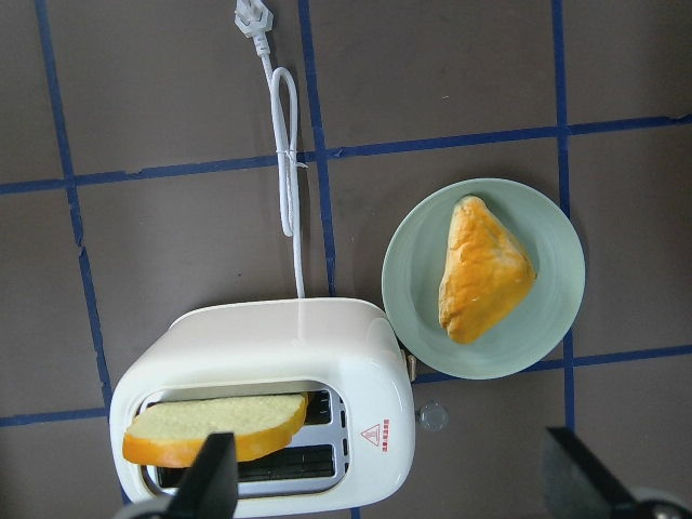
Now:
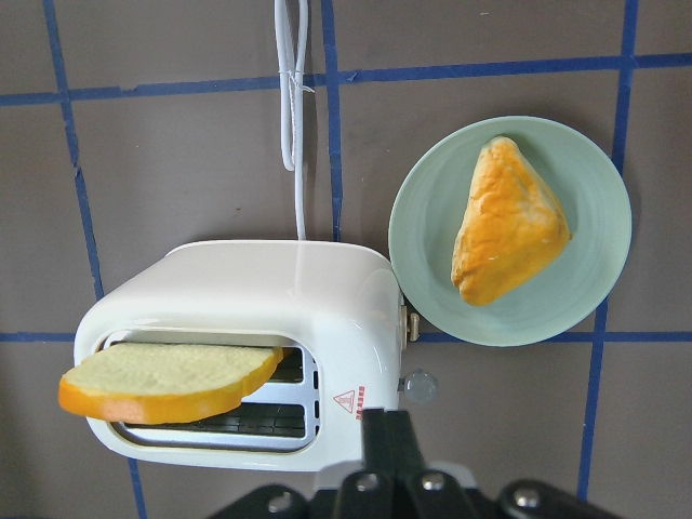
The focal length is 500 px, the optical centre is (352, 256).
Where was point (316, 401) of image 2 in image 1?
[344, 439]
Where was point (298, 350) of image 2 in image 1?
[325, 393]
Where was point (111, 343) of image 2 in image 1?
[148, 405]
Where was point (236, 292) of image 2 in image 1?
[262, 346]
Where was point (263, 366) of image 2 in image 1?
[300, 408]
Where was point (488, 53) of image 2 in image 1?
[451, 128]
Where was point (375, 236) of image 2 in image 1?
[367, 290]
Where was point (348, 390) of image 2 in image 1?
[374, 425]
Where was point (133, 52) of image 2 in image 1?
[138, 140]
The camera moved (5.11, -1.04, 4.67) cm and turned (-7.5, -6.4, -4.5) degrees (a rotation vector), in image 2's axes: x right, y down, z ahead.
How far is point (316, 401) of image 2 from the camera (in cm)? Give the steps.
Match in image 1: (344, 439)
Lens distortion: small
Corrected for the turn = (344, 439) rotated by (7.5, 6.4, 4.5) degrees = (388, 369)
Disparity in x = 388 − 316 = 72 px
Pixels from centre = 388 − 352 = 36 px
Depth = (focal length × move right − pixels from centre × move ahead) / disparity = (500 × 5.11 − 36 × 4.67) / 72 = (2555 − 168.12) / 72 = 2386.88 / 72 = 33.2 cm
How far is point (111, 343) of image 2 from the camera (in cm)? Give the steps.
Match in image 1: (148, 405)
Lens distortion: small
Corrected for the turn = (148, 405) rotated by (7.5, 6.4, 4.5) degrees = (207, 319)
Disparity in x = 207 − 111 = 96 px
Pixels from centre = 207 − 352 = -145 px
Depth = (focal length × move right − pixels from centre × move ahead) / disparity = (500 × 5.11 − (-145) × 4.67) / 96 = (2555 − (-677.15)) / 96 = 3232.15 / 96 = 33.7 cm
